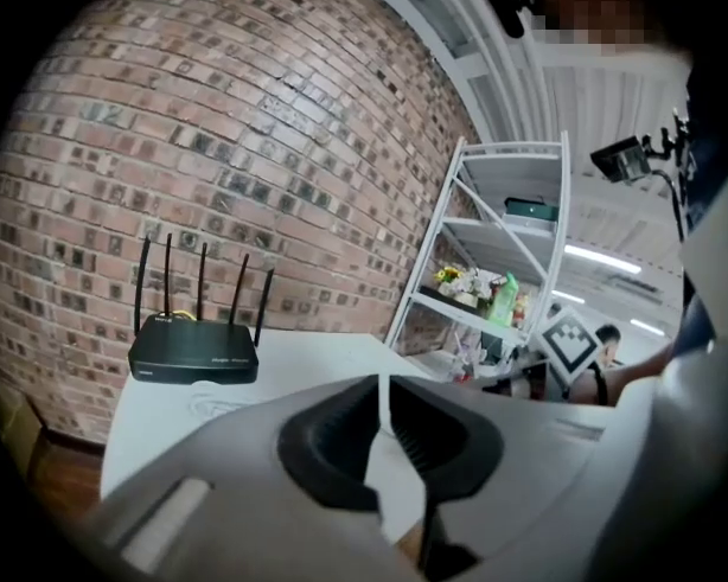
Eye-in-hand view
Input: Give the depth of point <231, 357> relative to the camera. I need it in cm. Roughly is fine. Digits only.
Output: 29
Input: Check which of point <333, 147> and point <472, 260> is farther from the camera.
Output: point <472, 260>
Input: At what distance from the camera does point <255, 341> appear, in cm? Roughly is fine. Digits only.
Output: 40
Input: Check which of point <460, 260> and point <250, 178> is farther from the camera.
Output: point <460, 260>
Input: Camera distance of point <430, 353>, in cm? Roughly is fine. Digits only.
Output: 129
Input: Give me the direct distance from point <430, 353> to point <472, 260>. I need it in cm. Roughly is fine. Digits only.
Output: 80
